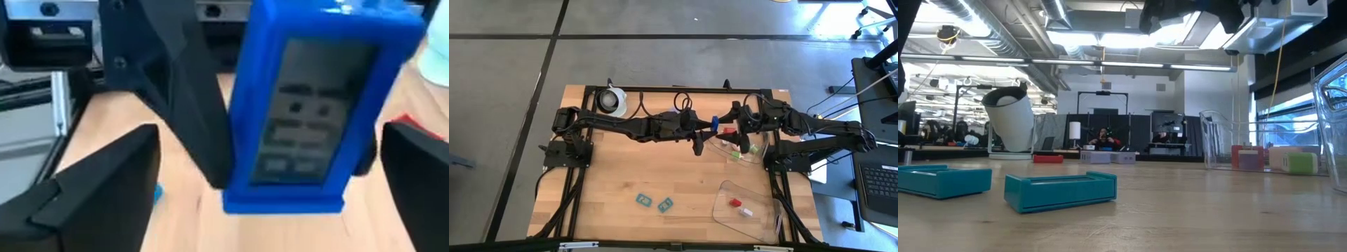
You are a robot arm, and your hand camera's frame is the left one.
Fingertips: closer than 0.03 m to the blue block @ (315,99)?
yes
